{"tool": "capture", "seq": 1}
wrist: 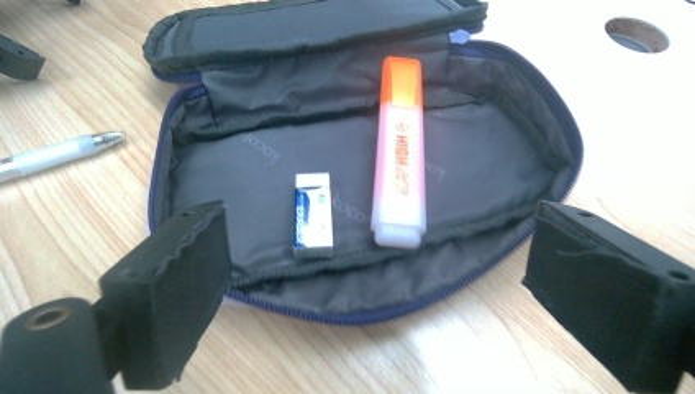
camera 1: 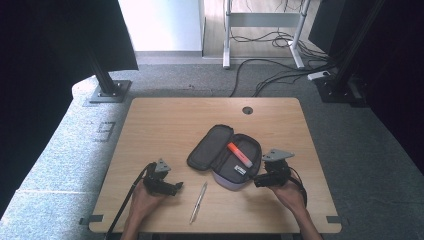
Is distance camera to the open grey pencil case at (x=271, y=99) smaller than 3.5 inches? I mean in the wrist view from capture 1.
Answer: No
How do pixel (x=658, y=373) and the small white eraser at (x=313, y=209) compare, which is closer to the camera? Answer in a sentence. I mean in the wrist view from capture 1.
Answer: That's pixel (x=658, y=373).
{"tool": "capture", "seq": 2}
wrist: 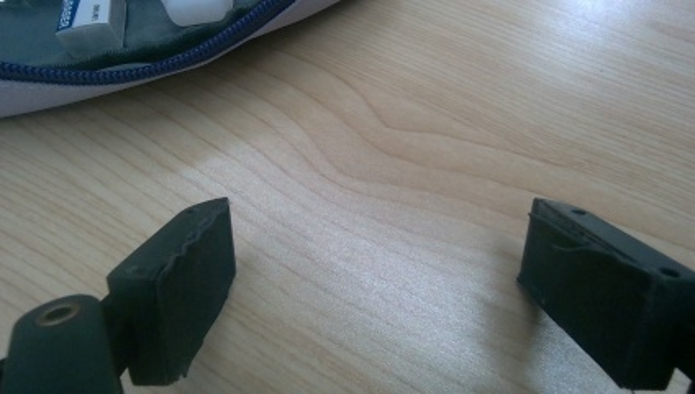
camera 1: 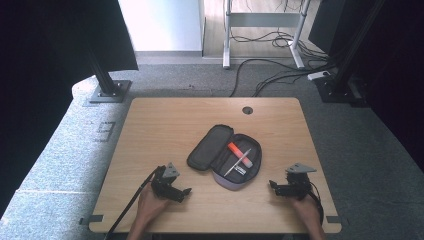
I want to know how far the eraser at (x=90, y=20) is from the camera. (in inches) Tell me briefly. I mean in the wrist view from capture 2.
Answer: Looks like 4.9 inches.
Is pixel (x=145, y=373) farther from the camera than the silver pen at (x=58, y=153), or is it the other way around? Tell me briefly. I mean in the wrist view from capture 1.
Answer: The silver pen at (x=58, y=153), I'd say.
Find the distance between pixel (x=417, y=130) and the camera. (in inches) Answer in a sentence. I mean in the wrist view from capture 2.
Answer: The depth is 4.9 inches.
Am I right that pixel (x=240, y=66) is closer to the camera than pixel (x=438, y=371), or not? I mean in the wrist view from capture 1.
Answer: No
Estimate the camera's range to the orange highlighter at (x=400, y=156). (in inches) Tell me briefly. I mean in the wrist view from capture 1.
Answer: 7.1 inches.
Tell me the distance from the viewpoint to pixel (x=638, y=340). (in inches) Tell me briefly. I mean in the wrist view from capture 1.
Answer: Estimated at 2.6 inches.
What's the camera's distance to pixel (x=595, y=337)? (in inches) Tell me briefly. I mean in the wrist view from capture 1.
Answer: Somewhere near 2.9 inches.
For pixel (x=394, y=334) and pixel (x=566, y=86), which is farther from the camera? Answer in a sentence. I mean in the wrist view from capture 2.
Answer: I think pixel (x=566, y=86).
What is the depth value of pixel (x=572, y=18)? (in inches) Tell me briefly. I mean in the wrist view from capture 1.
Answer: Roughly 11.8 inches.
